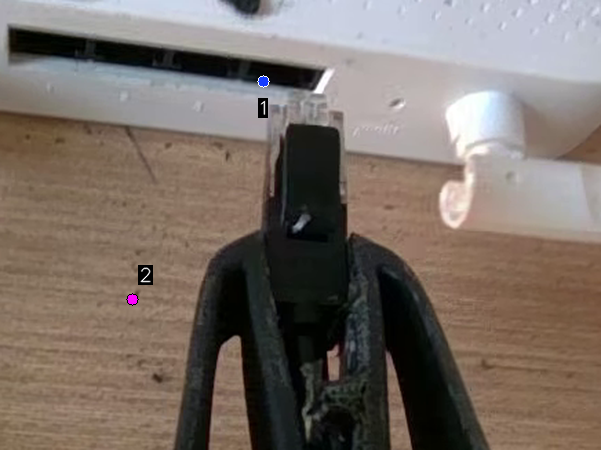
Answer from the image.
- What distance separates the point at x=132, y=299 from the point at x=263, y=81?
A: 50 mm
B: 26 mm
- A: 50 mm
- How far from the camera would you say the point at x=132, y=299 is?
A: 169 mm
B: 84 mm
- A: 169 mm
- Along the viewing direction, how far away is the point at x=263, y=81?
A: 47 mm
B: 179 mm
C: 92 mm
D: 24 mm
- B: 179 mm
